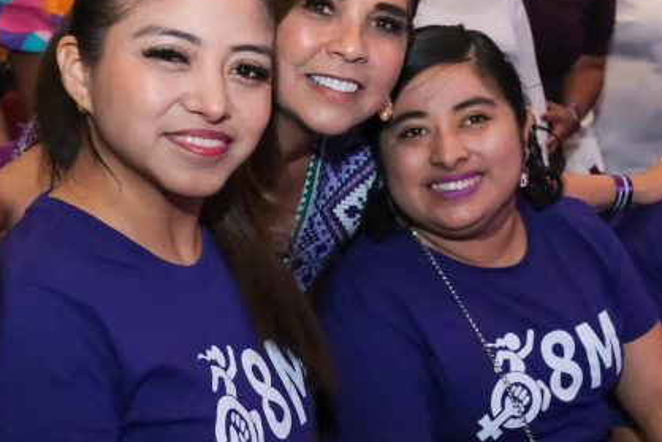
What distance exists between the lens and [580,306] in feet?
7.05

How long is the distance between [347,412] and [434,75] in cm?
54

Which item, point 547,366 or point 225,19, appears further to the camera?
point 547,366

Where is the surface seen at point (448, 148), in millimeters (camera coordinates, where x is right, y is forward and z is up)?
(178, 2089, 109)

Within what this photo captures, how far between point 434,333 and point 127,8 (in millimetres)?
714

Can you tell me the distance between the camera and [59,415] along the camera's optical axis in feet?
4.48

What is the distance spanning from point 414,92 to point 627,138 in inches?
61.5

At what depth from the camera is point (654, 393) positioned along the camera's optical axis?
2.24m

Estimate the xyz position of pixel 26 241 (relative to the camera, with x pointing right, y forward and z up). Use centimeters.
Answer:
(-33, 148, -2)

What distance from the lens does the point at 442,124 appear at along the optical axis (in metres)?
2.11

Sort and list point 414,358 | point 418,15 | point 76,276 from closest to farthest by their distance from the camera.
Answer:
1. point 76,276
2. point 414,358
3. point 418,15

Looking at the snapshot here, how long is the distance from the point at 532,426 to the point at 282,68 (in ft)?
2.14

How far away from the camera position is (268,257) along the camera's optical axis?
1.72 m

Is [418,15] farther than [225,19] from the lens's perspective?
Yes

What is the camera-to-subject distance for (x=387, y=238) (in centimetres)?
213

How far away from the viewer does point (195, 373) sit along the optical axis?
4.87 feet

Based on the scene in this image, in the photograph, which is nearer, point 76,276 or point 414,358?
point 76,276

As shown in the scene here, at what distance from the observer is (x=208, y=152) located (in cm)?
156

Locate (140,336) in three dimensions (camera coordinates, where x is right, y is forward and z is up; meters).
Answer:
(-0.20, 1.46, -0.12)

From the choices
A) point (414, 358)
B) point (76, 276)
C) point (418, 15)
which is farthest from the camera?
point (418, 15)

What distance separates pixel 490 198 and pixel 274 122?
353 millimetres

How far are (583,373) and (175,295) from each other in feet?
2.71

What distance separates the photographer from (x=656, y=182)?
8.55 feet
